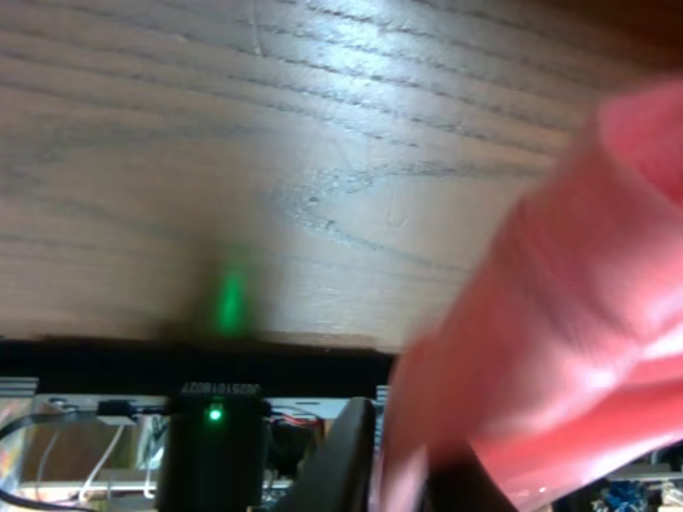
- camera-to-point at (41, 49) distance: 4 inches
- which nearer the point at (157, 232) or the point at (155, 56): The point at (155, 56)
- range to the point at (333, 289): 9 inches
